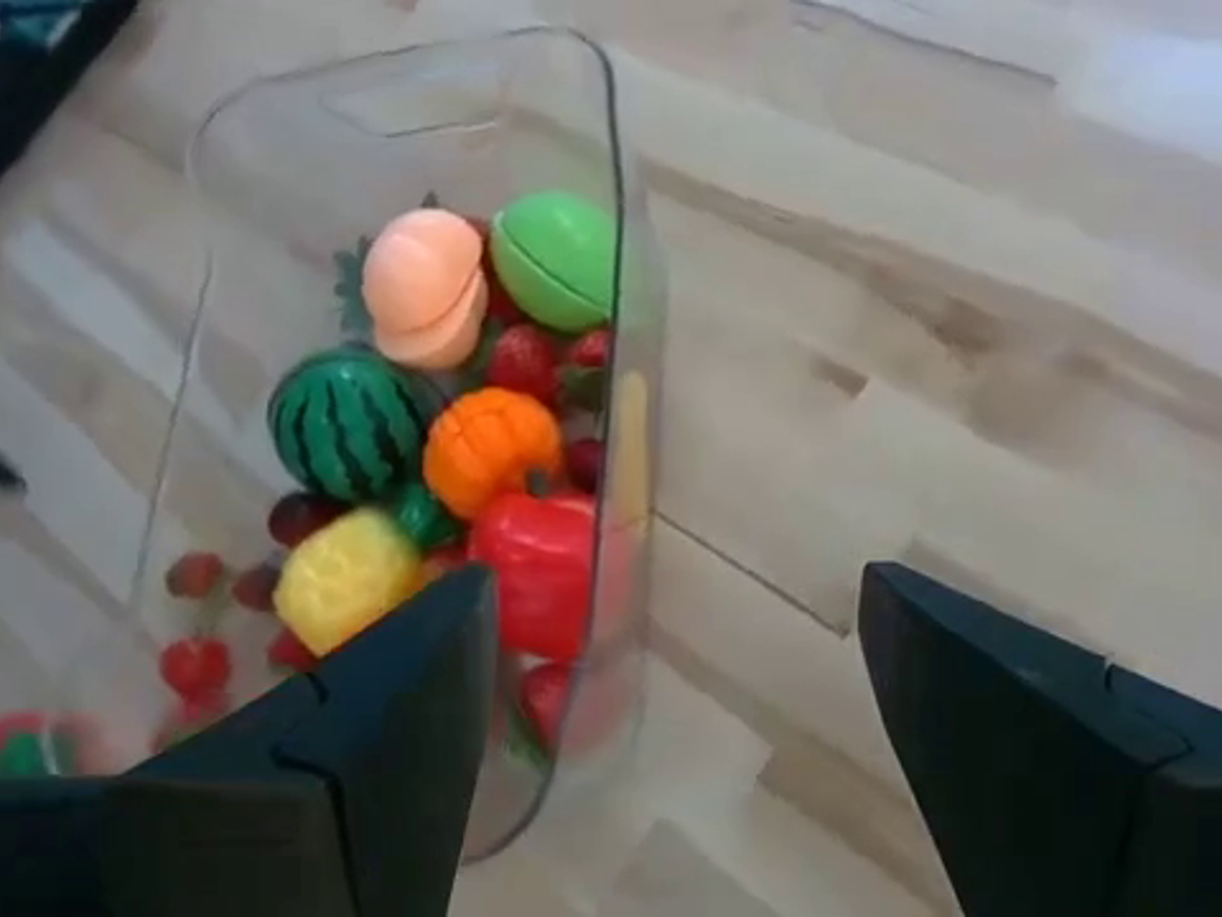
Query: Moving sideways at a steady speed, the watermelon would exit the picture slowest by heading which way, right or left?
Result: Right
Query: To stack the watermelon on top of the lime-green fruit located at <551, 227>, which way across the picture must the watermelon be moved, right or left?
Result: Right
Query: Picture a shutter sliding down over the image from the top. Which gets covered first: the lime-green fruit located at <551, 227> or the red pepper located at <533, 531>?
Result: The lime-green fruit
